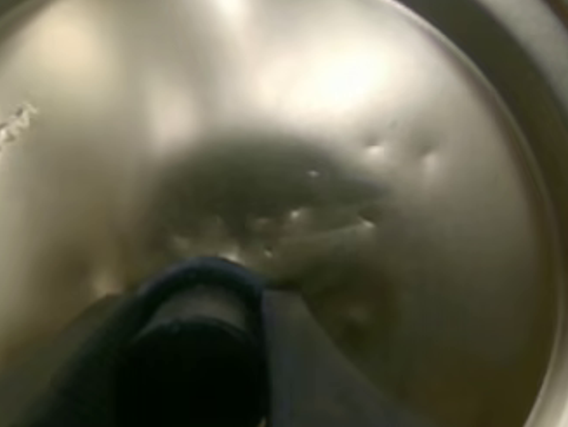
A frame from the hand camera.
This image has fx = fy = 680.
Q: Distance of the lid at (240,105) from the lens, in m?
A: It's about 0.128m away.
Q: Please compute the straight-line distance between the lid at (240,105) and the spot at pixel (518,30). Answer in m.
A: Somewhere around 0.053m.
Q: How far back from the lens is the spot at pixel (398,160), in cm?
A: Roughly 13.0cm from the viewpoint.
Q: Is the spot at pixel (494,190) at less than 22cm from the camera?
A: yep
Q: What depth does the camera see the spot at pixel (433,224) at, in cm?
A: About 13.2cm from the camera.
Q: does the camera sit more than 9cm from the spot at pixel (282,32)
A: yep
